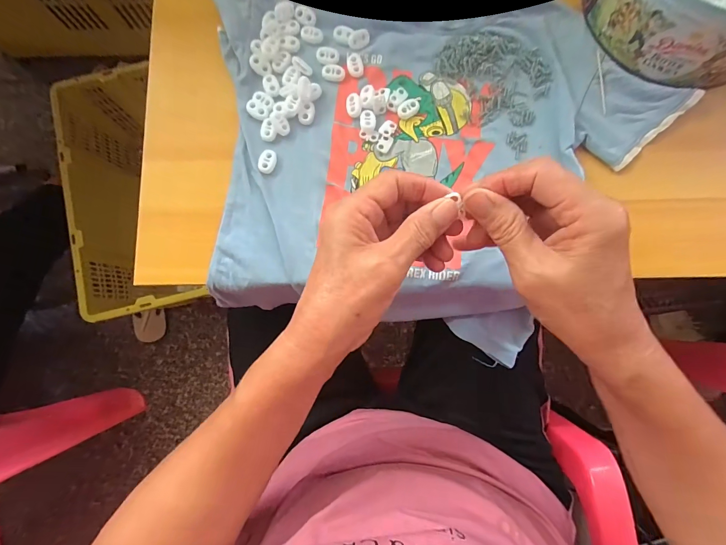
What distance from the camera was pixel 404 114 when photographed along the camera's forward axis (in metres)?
0.324

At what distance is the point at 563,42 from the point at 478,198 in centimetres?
25.1

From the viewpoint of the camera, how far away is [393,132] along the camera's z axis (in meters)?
0.324

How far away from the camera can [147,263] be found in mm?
313

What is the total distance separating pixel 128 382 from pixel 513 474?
33.62 inches

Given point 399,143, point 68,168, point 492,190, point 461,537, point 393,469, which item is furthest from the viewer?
point 68,168

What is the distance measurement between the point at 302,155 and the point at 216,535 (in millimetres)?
310

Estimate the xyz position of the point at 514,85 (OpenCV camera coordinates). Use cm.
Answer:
(14.9, -18.3, 33.0)

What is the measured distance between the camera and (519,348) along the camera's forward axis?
342mm

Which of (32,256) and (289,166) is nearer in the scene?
(289,166)

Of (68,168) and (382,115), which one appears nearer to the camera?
(382,115)

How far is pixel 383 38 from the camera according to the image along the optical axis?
33.4 cm

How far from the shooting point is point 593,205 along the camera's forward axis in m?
0.174

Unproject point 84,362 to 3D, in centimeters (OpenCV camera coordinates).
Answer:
(-67.5, 21.9, 81.7)

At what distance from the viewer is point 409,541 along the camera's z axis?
21.1 centimetres

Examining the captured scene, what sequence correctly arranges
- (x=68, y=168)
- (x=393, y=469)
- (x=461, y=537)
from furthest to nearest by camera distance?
(x=68, y=168)
(x=393, y=469)
(x=461, y=537)

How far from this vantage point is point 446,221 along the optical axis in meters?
0.214

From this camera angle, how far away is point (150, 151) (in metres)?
0.320

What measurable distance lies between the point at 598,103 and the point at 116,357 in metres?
1.012

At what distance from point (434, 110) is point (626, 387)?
10.77 inches

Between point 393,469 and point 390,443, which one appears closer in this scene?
point 393,469

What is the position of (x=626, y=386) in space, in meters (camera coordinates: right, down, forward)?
(0.152, 0.066, 0.194)

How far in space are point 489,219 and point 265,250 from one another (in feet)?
0.652
